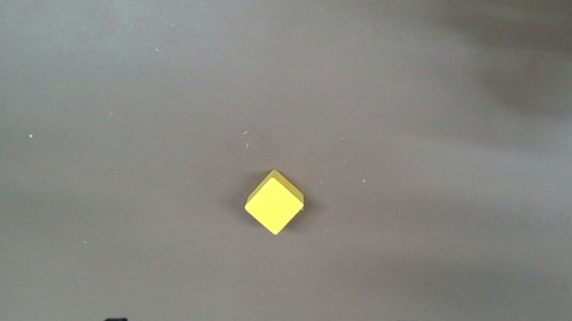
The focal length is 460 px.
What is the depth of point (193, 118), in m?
0.55
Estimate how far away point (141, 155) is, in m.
0.56
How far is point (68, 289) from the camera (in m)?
0.59
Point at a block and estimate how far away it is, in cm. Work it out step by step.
Position in the image: (274, 202)
Opposite edges: (257, 186), (292, 218)
Apparent size = sqrt((292 - 257)^2 + (218 - 186)^2) = 47 px
True size: about 5.3 cm
Distance from the camera = focal length * true size / apparent size = 460 * 5.3 / 47 = 51.9 cm
